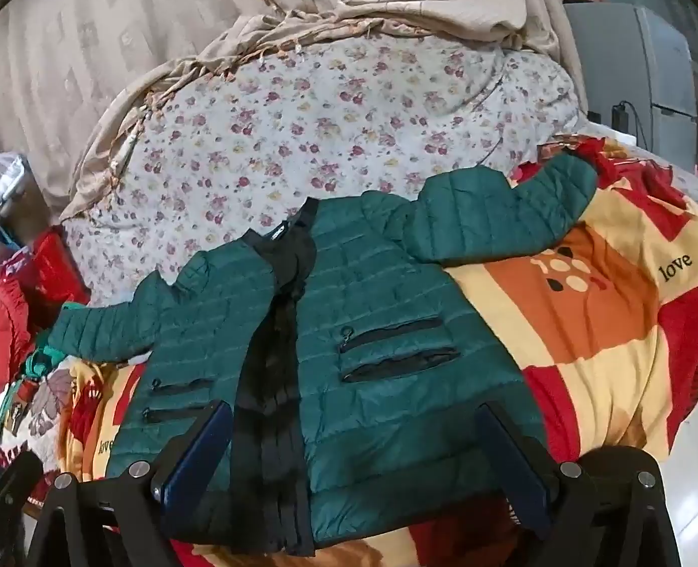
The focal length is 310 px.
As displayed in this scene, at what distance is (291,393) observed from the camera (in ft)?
0.930

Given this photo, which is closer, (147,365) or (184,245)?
(147,365)

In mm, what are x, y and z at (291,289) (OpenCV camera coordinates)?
(-86, 8, 457)

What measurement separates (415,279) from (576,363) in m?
0.215

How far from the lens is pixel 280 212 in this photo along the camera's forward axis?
0.633 meters

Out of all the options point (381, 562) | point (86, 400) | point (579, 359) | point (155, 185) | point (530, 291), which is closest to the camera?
point (381, 562)

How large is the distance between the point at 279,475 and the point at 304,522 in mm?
49

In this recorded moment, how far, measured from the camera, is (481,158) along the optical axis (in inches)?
23.53

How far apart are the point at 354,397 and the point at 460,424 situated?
0.096 m

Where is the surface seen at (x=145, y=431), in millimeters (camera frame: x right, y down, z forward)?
(-243, 167, 278)

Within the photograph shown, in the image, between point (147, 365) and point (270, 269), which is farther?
point (270, 269)

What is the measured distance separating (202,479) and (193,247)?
0.671m

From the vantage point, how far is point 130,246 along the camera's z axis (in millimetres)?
672

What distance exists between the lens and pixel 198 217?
0.653 m

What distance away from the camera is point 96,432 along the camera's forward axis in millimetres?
344

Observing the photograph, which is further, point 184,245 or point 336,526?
point 184,245

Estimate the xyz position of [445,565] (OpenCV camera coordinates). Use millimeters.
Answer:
(98, 275, 200)

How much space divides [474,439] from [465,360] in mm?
75

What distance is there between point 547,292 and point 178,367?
1.598 feet

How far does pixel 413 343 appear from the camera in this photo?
0.291 m

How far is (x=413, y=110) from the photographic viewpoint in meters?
0.622

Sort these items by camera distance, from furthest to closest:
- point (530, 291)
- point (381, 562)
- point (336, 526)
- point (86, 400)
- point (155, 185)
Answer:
point (155, 185) > point (86, 400) > point (530, 291) > point (381, 562) > point (336, 526)

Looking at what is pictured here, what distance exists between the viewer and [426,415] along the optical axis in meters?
0.227
